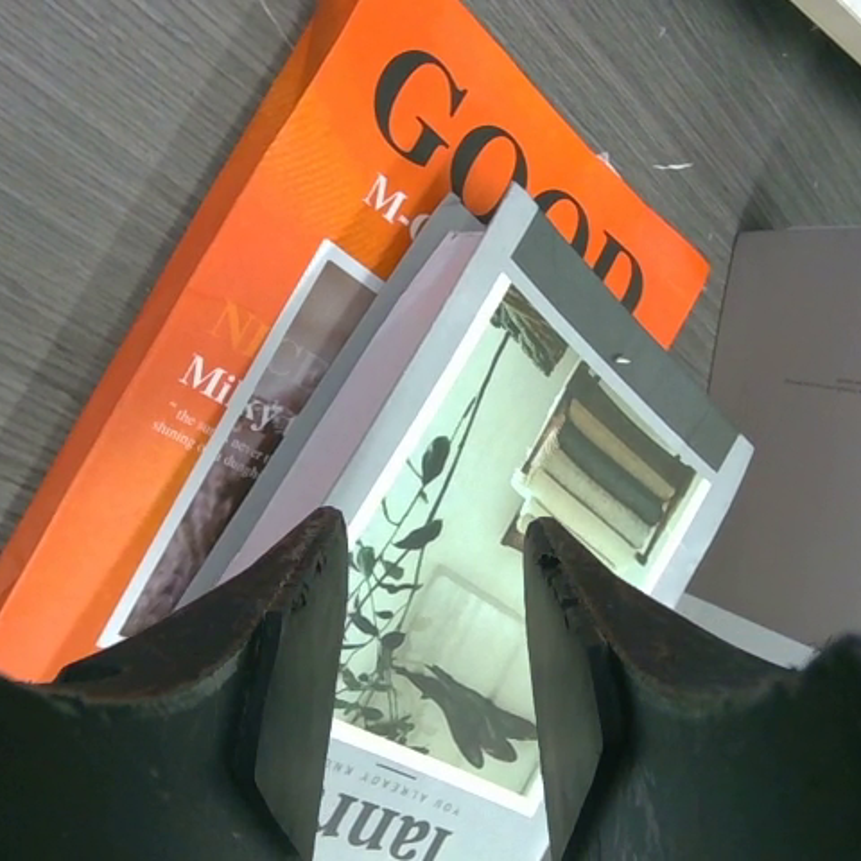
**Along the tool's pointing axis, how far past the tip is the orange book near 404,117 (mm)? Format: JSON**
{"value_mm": 145}

